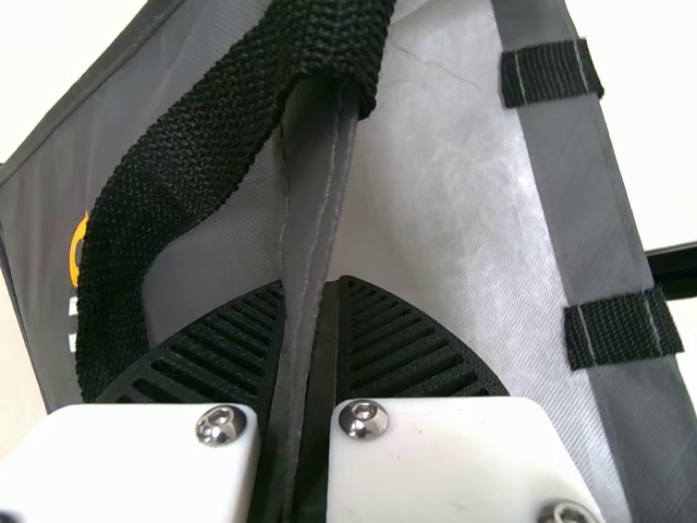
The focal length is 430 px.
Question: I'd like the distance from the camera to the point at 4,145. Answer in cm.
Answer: 38.3 cm

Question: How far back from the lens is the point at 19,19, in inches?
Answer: 15.5 in

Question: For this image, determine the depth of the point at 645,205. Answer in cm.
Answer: 33.4 cm

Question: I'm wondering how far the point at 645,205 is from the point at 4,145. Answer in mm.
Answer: 551 mm

